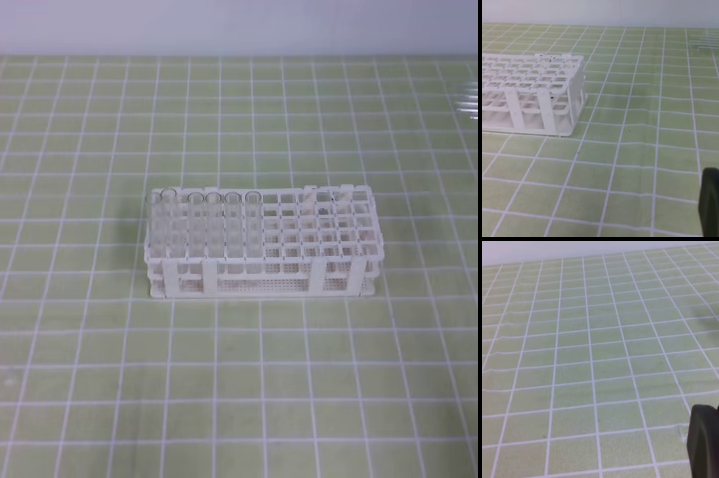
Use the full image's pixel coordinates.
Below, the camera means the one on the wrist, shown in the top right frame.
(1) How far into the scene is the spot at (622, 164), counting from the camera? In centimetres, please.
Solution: The distance from the camera to the spot at (622, 164) is 33.8 cm.
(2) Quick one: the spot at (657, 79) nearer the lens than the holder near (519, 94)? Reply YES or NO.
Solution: NO.
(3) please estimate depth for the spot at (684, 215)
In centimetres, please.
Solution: The spot at (684, 215) is at a depth of 27.7 cm.
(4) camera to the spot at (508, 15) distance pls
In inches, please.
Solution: Seen from the camera, the spot at (508, 15) lies at a depth of 31.7 in.
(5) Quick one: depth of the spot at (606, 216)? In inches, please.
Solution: Relative to the camera, the spot at (606, 216) sits at a depth of 11.0 in.
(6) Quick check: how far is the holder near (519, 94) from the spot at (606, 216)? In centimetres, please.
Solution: From the holder near (519, 94) to the spot at (606, 216) it is 18.5 cm.
